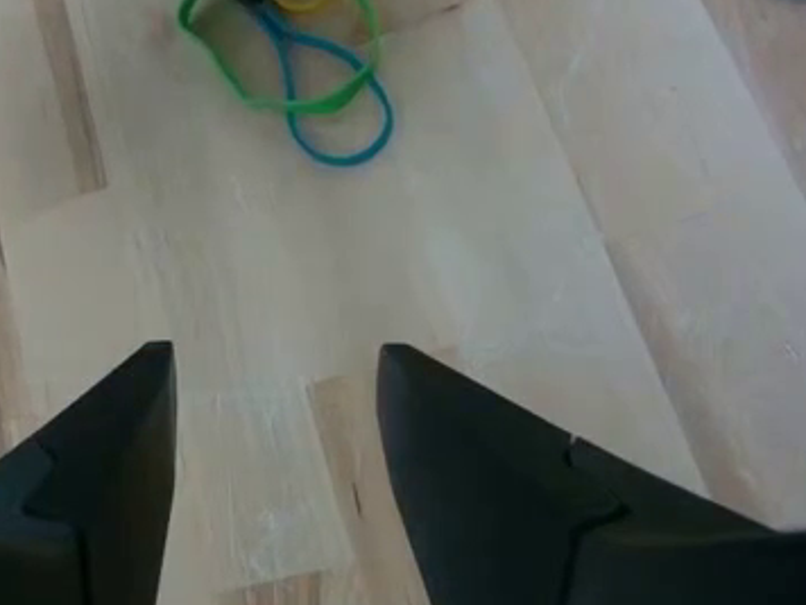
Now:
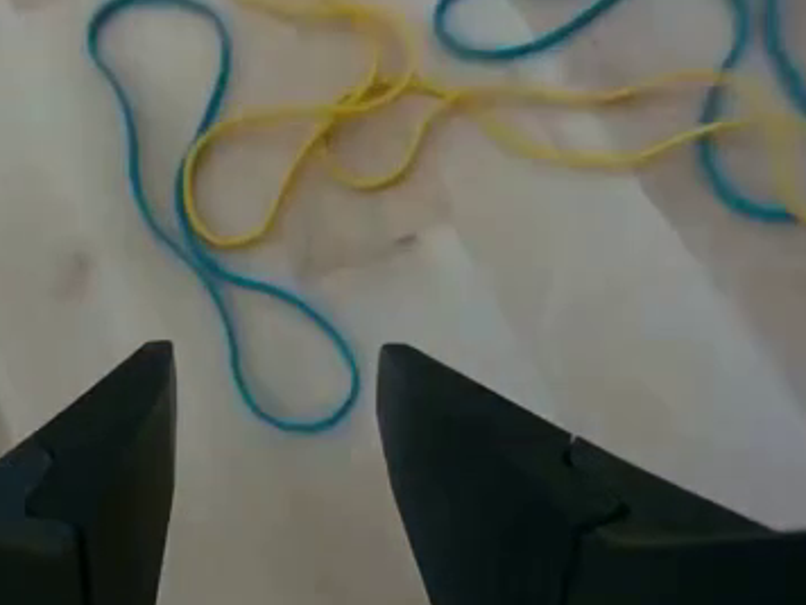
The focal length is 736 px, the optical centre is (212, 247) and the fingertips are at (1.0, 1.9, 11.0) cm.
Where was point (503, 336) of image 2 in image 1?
[527, 98]
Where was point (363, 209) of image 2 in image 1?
out of view
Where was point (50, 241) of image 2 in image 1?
[145, 6]
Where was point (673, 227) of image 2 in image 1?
[704, 1]
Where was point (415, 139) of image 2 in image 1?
out of view
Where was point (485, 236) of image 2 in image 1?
[524, 5]
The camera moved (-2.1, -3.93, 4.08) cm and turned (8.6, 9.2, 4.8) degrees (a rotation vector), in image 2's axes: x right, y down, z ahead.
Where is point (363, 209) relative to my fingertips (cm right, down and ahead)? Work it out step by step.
In image 1: out of view, so can't triangulate
Estimated depth ≈ 19.6 cm
Right of the camera = (x - centre x) · depth / focal length = (363 - 212) · 19.6 / 736 = 4.0 cm
Down from the camera = (y - centre y) · depth / focal length = (209 - 247) · 19.6 / 736 = -1.0 cm
From the fingertips = (right, down, depth) - fingertips = (4.0, -1.0, 19.6) - (1.0, 1.9, 11.0) = (3.0, -2.9, 8.6) cm
Would the fingertips close on that exact spot? no
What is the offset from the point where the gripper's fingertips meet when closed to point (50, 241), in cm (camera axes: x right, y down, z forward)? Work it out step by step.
In image 1: (145, 6)
Lens distortion: small
With the camera's turn undone = (145, 6) rotated by (-8.6, -9.2, -4.8) degrees = (12, 130)
Disparity in y = 130 - 241 = -111 px
Pixels from centre = 130 - 247 = -117 px
Depth = (focal length · move down - pixels from centre · move ahead) / disparity = (736 · (-3.93) - (-117) · 4.08) / (-111) = (-2892.48 - (-477.36)) / (-111) = -2415.12 / (-111) = 21.8 cm
Right of the camera = (x - centre x) · depth / focal length = (50 - 212) · 21.8 / 736 = -4.8 cm
Down from the camera = (y - centre y) · depth / focal length = (241 - 247) · 21.8 / 736 = -0.2 cm
From the fingertips = (right, down, depth) - fingertips = (-4.8, -0.2, 21.8) - (1.0, 1.9, 11.0) = (-5.8, -2.1, 10.8) cm
Would the fingertips close on that exact spot? no
